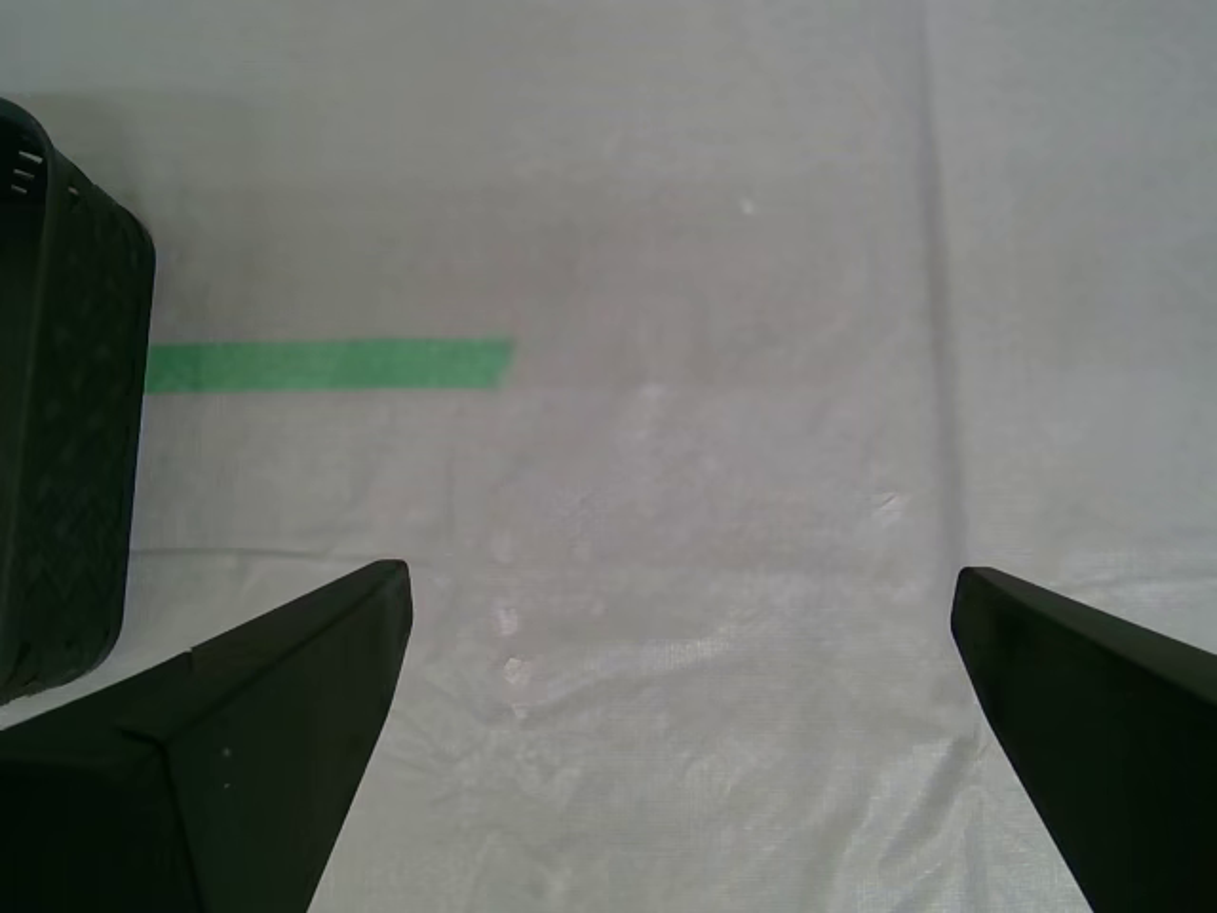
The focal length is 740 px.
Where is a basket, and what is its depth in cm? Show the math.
Pixel: (78, 257)
Edge pixels: (77, 170), (77, 676)
Apparent size = 676 − 170 = 506 px
True size ≈ 16.6 cm
Depth = focal length × true size ÷ apparent size = 740 × 16.6 ÷ 506 = 24.3 cm
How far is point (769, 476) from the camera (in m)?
0.27
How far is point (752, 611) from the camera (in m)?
0.27
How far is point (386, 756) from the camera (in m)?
0.26
